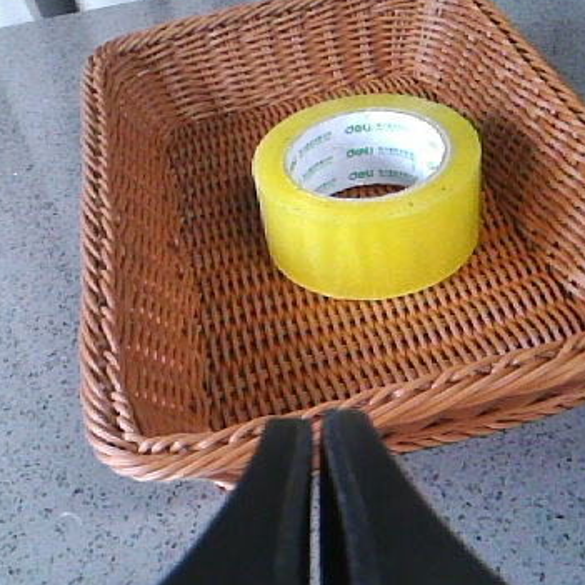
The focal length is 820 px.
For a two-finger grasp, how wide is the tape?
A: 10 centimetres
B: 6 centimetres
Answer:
A
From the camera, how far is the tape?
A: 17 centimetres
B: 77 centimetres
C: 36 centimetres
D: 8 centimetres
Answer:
C
